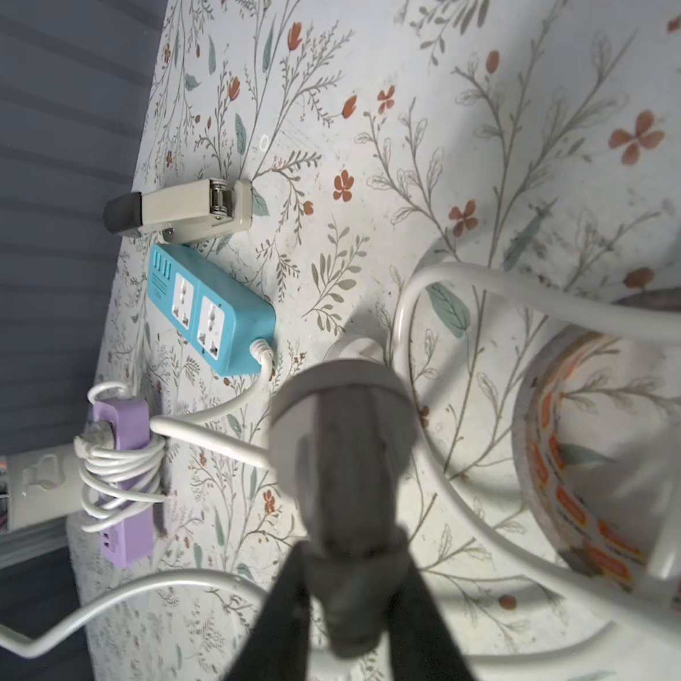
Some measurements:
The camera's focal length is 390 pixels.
Question: If depth is the z coordinate along the optical axis, pointing away from the lens, is the depth of the purple outlet block near (128,539) lower than that of the blue outlet block near (221,317)?
Answer: no

Question: During a right-to-left gripper sweep in the camera's view, is the blue outlet block near (221,317) reached after or before the gripper's present spot?
Answer: after

Question: Counting pixel rows from the top of the image, which of the purple outlet block near (128,539) or the blue outlet block near (221,317) has the lower row index?
Answer: the blue outlet block

Question: Would turning the camera to the left make the purple outlet block near (128,539) drift toward the edge of the frame?
Answer: no

Question: Imagine walking toward the camera from a point far beyond both objects along its line of sight. Which would you reach first, the blue outlet block near (221,317) or the purple outlet block near (128,539)?
Answer: the purple outlet block

